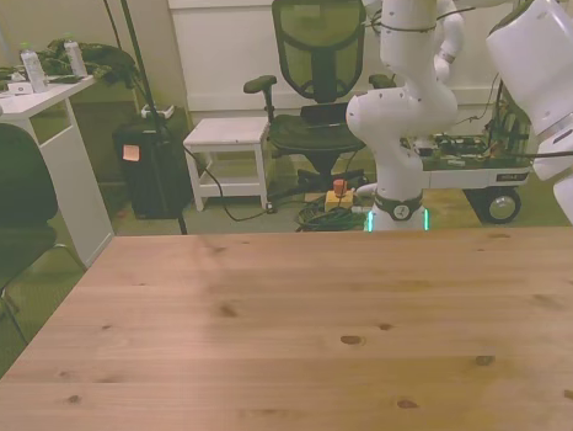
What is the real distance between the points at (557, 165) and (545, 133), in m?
0.06
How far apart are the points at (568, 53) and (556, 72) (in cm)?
2.0
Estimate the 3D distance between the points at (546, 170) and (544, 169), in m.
0.003
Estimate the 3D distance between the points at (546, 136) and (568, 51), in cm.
8.3
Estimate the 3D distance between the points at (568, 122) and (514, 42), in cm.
10.0
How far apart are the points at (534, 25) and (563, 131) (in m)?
0.11
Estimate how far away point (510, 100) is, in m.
0.58
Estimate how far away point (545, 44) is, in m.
0.49
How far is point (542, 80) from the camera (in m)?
0.50
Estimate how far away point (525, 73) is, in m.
0.51
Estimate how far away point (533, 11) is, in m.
0.49
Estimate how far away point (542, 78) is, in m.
0.50
